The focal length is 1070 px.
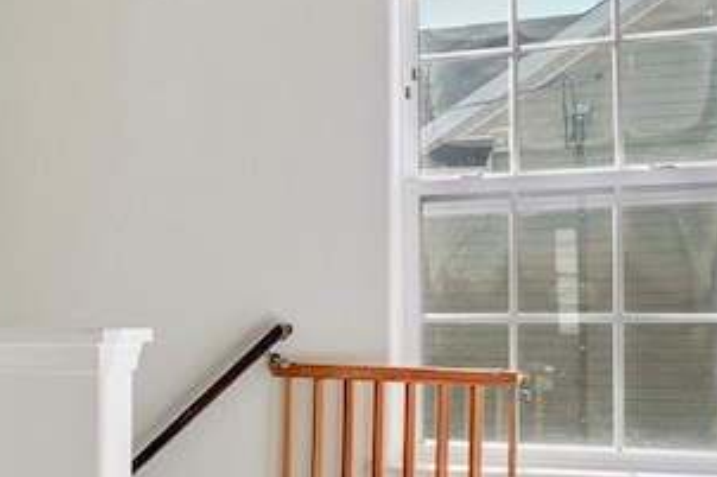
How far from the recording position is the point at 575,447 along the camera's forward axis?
290cm

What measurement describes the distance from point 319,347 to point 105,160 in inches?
36.0

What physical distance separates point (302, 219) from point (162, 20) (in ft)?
2.55

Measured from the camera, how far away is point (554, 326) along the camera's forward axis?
295 centimetres

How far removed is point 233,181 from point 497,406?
99 cm

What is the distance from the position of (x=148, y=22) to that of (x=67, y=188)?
568mm

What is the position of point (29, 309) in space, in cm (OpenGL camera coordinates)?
(-105, -22, -333)

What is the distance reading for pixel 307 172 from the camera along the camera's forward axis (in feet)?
10.1

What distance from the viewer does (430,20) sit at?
10.3 feet

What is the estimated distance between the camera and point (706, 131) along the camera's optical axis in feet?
9.54

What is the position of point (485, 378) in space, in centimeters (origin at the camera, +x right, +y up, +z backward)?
(32, -36, -279)

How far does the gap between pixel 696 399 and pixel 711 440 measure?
107 millimetres

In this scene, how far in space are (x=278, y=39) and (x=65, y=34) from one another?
0.74 m

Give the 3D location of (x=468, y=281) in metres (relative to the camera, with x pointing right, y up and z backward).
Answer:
(0.30, -0.12, -3.03)

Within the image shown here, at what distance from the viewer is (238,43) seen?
126 inches

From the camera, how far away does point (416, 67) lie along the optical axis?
3116mm

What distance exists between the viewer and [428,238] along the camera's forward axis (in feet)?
10.1

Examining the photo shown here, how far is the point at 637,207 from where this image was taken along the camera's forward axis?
294 cm
